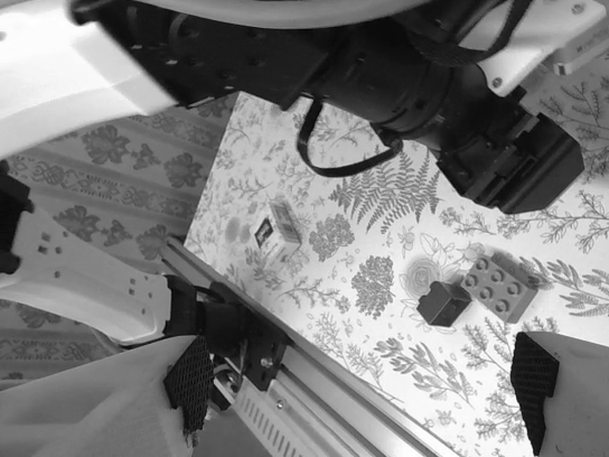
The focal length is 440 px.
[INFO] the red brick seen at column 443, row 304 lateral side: right
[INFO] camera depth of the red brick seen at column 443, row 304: 34.9 centimeters
